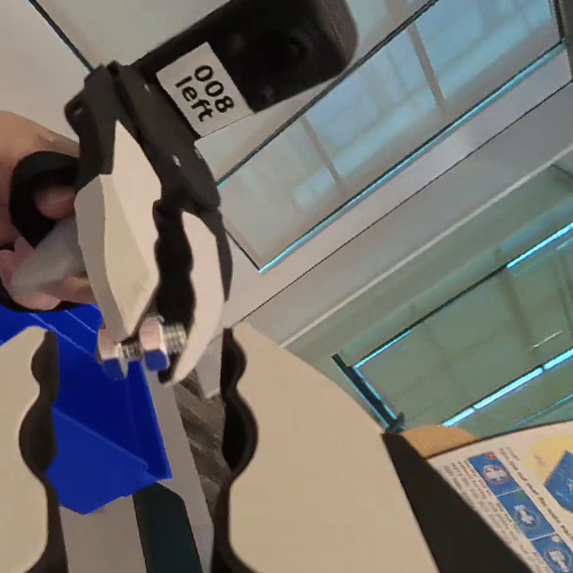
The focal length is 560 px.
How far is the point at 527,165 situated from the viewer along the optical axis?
11.961 ft

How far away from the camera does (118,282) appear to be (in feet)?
0.535

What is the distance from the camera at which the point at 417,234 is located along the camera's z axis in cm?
370.1

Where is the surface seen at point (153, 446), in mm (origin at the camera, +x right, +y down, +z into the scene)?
(-129, 156, 518)

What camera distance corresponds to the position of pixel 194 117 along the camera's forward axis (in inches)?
10.87

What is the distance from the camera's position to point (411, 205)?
12.651 feet

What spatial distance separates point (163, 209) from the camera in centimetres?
24.4

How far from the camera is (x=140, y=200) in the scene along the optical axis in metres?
0.192

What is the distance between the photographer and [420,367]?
16.932ft

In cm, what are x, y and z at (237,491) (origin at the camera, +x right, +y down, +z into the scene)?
(-0.7, 3.0, 8.0)

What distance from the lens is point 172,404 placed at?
0.909 meters
